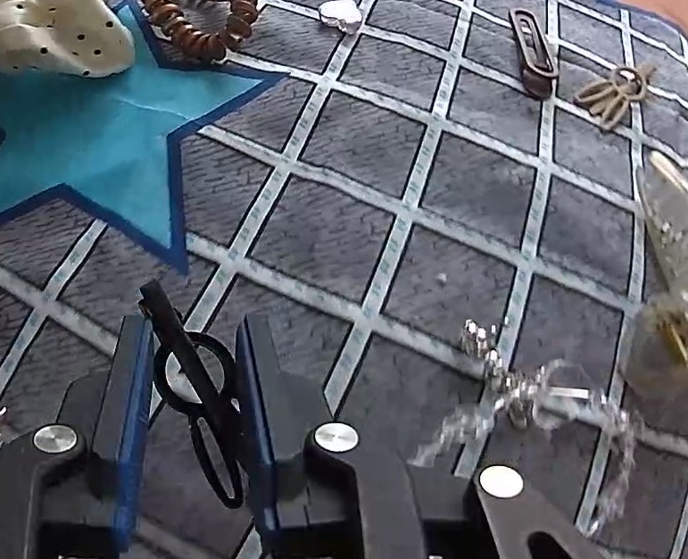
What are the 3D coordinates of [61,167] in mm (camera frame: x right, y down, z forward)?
(-94, -37, 164)

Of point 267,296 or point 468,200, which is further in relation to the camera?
point 468,200

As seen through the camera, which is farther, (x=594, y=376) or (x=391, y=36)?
(x=391, y=36)

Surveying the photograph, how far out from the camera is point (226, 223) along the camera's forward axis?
0.164 meters

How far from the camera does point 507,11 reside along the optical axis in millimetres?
229

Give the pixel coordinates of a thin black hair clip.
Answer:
[202, 392]

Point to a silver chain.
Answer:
(536, 401)

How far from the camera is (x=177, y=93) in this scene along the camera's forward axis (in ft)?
0.602

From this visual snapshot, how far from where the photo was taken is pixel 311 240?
0.542ft

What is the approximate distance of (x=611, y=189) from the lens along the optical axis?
0.620 ft

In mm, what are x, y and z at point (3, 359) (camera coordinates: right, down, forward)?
(-96, 26, 136)

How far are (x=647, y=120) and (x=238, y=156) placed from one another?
0.578 ft

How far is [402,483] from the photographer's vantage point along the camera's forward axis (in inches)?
3.05

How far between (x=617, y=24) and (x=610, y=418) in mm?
195

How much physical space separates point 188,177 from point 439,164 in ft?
0.276

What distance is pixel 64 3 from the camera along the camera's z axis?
152 millimetres

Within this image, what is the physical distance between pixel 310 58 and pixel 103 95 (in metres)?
0.080

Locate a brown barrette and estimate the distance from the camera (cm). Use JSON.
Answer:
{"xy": [532, 53], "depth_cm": 21.3}

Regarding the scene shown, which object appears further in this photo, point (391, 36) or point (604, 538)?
point (391, 36)

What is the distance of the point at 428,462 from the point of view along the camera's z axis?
0.468 ft
